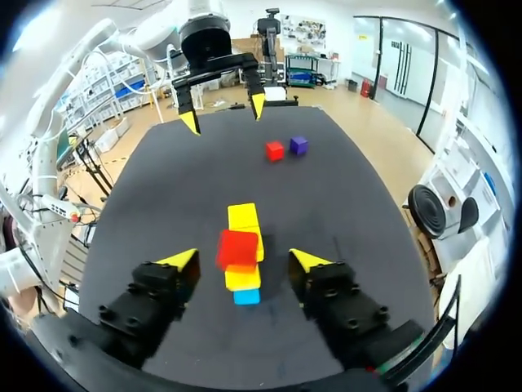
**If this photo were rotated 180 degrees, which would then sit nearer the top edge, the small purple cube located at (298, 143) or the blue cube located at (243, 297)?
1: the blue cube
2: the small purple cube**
1

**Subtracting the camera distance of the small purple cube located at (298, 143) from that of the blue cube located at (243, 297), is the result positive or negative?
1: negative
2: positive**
1

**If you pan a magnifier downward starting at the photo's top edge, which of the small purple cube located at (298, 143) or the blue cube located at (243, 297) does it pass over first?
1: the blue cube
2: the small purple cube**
2

